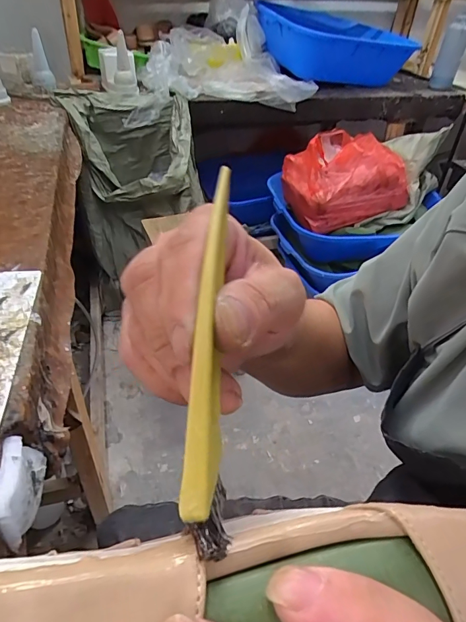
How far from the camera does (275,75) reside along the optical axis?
137.4 cm

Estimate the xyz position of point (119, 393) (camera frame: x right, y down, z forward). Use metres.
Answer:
(-0.354, 0.258, 1.314)

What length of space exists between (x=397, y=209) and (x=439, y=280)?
1293mm

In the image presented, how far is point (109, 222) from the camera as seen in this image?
1433mm

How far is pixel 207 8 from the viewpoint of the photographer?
154.6cm

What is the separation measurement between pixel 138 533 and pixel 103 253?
3.498 ft

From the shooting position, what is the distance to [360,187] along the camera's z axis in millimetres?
1324

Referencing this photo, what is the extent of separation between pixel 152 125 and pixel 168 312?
1.421 meters

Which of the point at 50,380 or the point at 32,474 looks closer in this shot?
the point at 32,474

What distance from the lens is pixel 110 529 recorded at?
1.786ft

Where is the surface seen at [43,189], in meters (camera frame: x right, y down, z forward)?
(-0.372, -0.238, 0.829)

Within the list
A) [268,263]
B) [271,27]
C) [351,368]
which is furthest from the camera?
[271,27]

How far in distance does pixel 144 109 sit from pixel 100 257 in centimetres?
50.3

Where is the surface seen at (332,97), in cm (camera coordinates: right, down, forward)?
(35.5, -76.3, 150.9)

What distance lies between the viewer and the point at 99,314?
4.662 feet

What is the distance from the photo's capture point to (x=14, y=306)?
21.75 inches

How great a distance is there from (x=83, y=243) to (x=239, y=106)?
27.92 inches

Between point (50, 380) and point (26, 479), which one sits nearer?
point (26, 479)

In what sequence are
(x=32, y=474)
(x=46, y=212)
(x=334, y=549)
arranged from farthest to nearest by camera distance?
1. (x=46, y=212)
2. (x=32, y=474)
3. (x=334, y=549)

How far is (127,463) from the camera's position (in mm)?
1130

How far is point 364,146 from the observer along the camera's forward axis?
128.2 centimetres

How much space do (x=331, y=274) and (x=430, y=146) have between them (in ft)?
1.770

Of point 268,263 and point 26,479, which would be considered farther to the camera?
point 26,479
